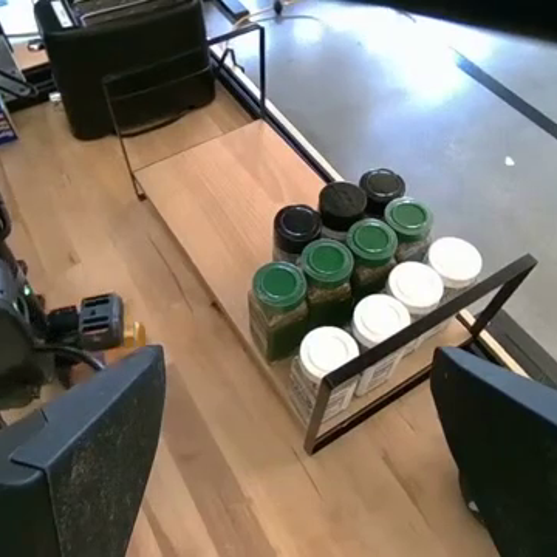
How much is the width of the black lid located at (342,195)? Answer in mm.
roughly 42 millimeters
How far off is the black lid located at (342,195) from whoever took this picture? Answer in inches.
It's 18.1 inches away.
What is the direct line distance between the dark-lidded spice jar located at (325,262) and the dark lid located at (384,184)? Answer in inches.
Straight line: 4.3 inches.
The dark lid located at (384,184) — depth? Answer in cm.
47.3 centimeters, roughly.
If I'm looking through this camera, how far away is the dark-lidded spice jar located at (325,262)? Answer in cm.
Maybe 42.3 centimeters.
